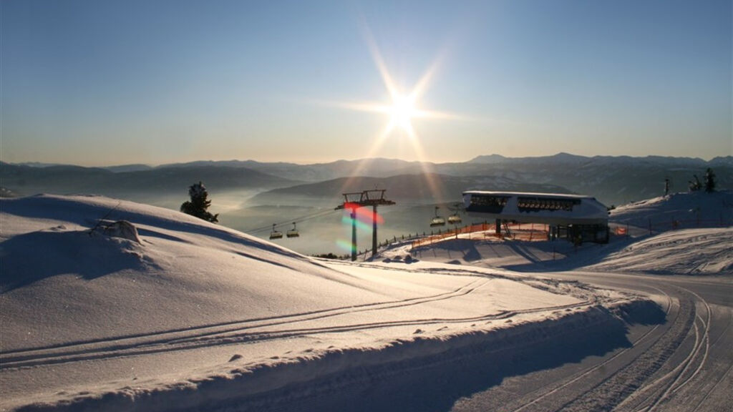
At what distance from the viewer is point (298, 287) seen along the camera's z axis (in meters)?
12.5

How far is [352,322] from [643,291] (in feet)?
45.5

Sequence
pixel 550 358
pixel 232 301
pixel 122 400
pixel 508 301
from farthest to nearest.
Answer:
1. pixel 508 301
2. pixel 232 301
3. pixel 550 358
4. pixel 122 400

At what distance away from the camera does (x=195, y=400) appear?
229 inches

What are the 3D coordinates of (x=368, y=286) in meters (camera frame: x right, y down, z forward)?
(0.06, 2.62, 14.55)

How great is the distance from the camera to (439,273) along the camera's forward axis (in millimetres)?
22562

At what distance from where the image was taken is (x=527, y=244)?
134 feet

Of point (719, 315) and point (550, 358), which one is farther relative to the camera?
point (719, 315)

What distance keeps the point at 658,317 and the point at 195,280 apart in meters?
12.7

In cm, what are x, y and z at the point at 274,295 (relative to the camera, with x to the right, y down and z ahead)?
(-232, 225, 1127)

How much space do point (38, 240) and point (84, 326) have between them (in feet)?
16.7

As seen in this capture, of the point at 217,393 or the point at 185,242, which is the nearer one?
the point at 217,393

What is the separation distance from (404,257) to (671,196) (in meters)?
40.1

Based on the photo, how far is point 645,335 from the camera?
426 inches

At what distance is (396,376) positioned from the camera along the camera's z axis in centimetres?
730

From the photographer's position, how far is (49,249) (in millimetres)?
11016

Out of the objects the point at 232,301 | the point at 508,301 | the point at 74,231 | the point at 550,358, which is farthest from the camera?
the point at 508,301

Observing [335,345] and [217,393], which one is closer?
[217,393]

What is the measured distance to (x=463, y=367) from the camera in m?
7.88

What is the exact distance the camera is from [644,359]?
9086 mm

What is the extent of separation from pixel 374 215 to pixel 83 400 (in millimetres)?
38815

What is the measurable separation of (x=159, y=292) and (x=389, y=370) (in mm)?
5642

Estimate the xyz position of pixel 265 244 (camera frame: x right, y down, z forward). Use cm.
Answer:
(-411, 156, 1827)
